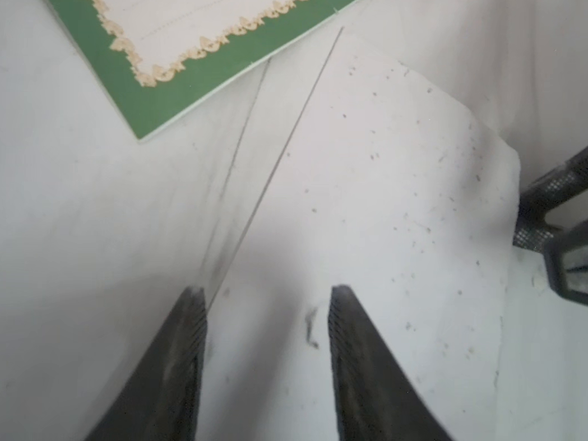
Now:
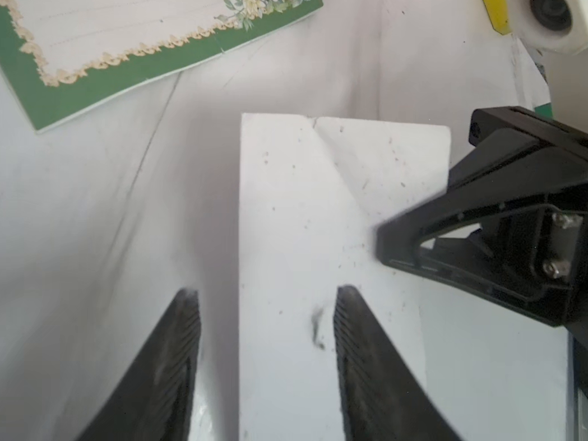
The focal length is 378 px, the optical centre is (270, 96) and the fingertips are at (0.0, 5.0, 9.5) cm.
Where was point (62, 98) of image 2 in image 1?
[161, 100]
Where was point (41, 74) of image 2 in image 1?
[135, 74]
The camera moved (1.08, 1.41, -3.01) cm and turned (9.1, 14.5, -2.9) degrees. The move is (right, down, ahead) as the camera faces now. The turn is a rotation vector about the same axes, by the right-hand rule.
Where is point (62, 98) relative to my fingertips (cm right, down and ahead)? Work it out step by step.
Match in image 1: (161, 100)
Lens distortion: small
With the camera's turn undone = (161, 100) rotated by (-9.1, -14.5, 2.9) degrees = (42, 156)
Shift in y = 156 − 98 = 58 px
Pixels from centre = 156 − 96 = 60 px
Depth = (focal length × move down − pixels from centre × move ahead) ÷ shift = (378 × 1.41 − 60 × (-3.01)) ÷ 58 = (532.98 − (-180.6)) ÷ 58 = 713.58 ÷ 58 = 12.3 cm
Right of the camera = (x − centre x) × depth ÷ focal length = (62 − 270) × 12.3 ÷ 378 = -6.8 cm
Down from the camera = (y − centre y) × depth ÷ focal length = (98 − 96) × 12.3 ÷ 378 = 0.1 cm
Offset = (right, down, depth) − fingertips = (-6.8, 0.1, 12.3) − (0.0, 5.0, 9.5) = (-6.8, -4.9, 2.8) cm
Would closing now pinch that exact spot? no
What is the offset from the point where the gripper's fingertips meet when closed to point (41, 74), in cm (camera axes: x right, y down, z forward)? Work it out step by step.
Match in image 1: (135, 74)
Lens distortion: small
With the camera's turn undone = (135, 74) rotated by (-9.1, -14.5, 2.9) degrees = (13, 125)
Shift in y = 125 − 74 = 51 px
Pixels from centre = 125 − 96 = 29 px
Depth = (focal length × move down − pixels from centre × move ahead) ÷ shift = (378 × 1.41 − 29 × (-3.01)) ÷ 51 = (532.98 − (-87.29)) ÷ 51 = 620.27 ÷ 51 = 12.2 cm
Right of the camera = (x − centre x) × depth ÷ focal length = (41 − 270) × 12.2 ÷ 378 = -7.4 cm
Down from the camera = (y − centre y) × depth ÷ focal length = (74 − 96) × 12.2 ÷ 378 = -0.7 cm
Offset = (right, down, depth) − fingertips = (-7.4, -0.7, 12.2) − (0.0, 5.0, 9.5) = (-7.4, -5.7, 2.7) cm
Would closing now pinch that exact spot? no
